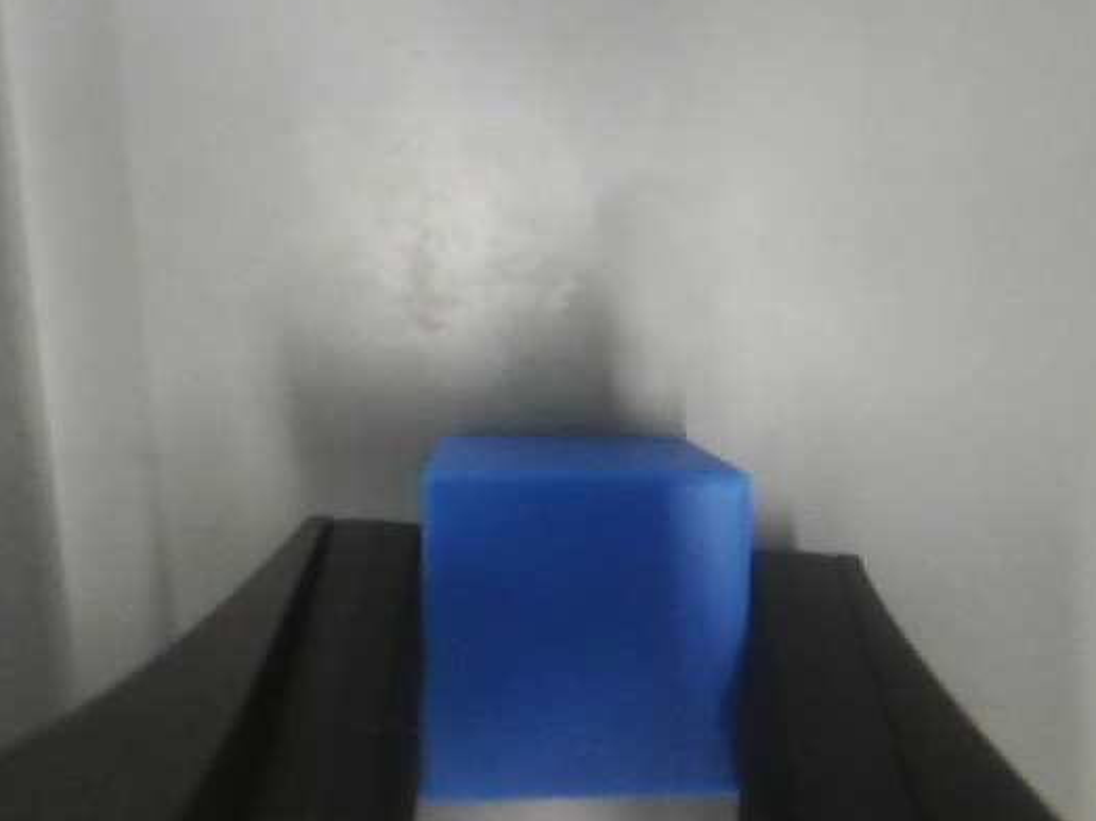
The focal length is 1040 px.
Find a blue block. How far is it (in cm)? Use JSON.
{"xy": [582, 557], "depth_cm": 10.5}
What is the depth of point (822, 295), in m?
0.149
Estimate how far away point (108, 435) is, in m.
0.138
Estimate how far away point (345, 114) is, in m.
0.140
